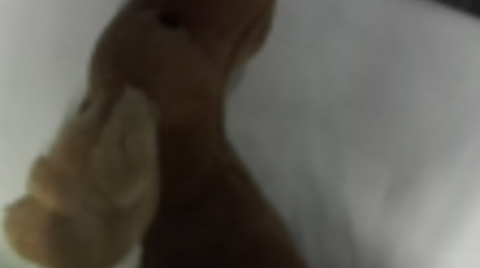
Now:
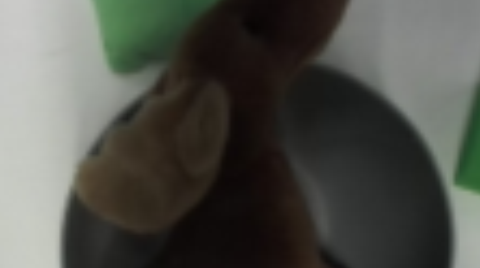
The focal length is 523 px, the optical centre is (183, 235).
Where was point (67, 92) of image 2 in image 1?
out of view
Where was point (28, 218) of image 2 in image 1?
out of view
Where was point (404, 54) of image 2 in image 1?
out of view
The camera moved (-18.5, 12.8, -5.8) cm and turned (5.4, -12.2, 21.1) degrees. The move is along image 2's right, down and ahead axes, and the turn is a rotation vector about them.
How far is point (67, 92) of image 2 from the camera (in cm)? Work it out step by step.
Same point in image 1: out of view, so can't triangulate
Estimated depth ≈ 27.8 cm
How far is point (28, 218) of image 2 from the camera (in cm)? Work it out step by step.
Same point in image 1: out of view, so can't triangulate
Estimated depth ≈ 29.3 cm
